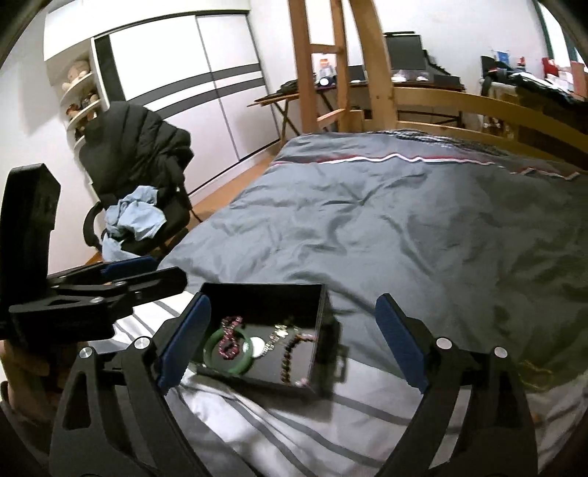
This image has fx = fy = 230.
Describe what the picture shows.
A black gripper is held over a bed in a cluttered bedroom, near an open dark box with bracelets and other jewelry inside.

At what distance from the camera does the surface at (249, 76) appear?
Approximately 207.3 cm.

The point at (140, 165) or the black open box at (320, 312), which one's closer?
The black open box.

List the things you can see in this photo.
A bed with a grey cover, an open box of jewelry, a dark chair with clothes on it, a wardrobe, shelves, a desk and a black gripper.

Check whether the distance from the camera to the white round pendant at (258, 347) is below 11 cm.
No.

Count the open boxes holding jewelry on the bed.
One box

